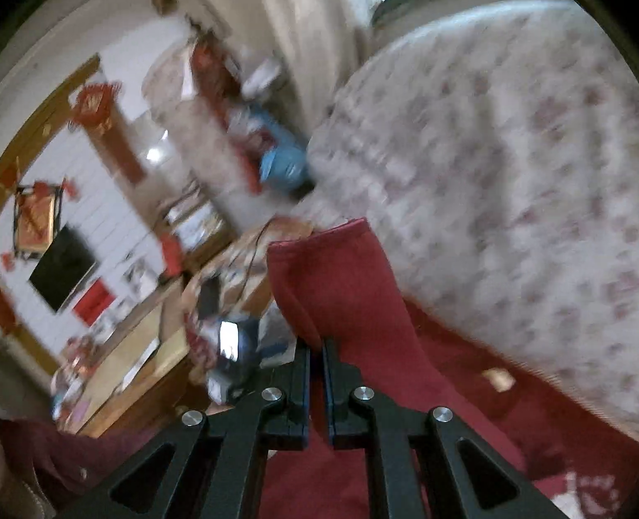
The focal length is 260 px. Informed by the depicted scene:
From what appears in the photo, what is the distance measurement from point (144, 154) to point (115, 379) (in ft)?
5.17

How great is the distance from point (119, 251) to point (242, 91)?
59.67 inches

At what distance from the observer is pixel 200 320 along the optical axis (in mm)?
637

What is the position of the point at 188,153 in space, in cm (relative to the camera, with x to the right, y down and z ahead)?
(-86.2, -72.1, 144.1)

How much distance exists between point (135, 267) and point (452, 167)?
82.72 inches

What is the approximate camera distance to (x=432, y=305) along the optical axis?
478 millimetres

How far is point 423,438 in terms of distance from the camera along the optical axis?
60 millimetres

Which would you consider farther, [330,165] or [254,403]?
[330,165]

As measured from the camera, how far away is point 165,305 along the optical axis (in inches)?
45.04

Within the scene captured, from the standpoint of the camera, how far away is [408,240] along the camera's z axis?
510 millimetres

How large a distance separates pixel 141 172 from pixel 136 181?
75mm

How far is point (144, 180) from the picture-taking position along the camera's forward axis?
154.9 cm

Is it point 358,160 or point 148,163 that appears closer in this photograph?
point 358,160

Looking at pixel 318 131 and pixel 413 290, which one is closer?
pixel 413 290

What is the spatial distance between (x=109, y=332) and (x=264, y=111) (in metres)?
2.06

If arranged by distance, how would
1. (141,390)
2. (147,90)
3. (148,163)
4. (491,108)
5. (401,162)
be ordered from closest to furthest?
(491,108) < (401,162) < (141,390) < (147,90) < (148,163)

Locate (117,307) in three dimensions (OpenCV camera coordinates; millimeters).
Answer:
(-1649, 364, 1584)

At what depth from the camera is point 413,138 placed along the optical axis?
447 millimetres

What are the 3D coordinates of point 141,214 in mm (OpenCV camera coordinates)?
(-1359, -368, 1598)

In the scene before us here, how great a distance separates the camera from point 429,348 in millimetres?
397

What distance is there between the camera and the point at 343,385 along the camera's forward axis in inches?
3.30

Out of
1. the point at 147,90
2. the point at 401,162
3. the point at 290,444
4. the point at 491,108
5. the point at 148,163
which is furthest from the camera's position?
the point at 148,163

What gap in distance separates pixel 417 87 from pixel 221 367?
579 millimetres
